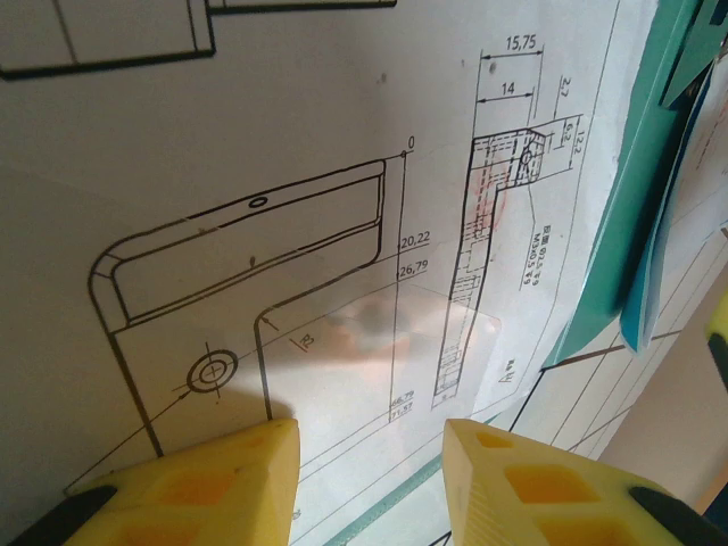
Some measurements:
The sheet seen at 286,171 closer than 33 millimetres to the lens? (Y/N)
N.
Depth estimate for the spot at pixel 453,405, please. A rough figure will do.
140 millimetres.
the depth at the spot at pixel 289,152? A rough figure will do.
61 millimetres.
Estimate the distance between the camera and the spot at pixel 466,290. A rough figure will do.
110 millimetres.
what's the gap in depth from the spot at pixel 265,348 to the spot at pixel 718,167
A rough figure will do.
146 millimetres.
Depth of the spot at pixel 678,407 from the viewer? A rough figure will do.
530 millimetres.
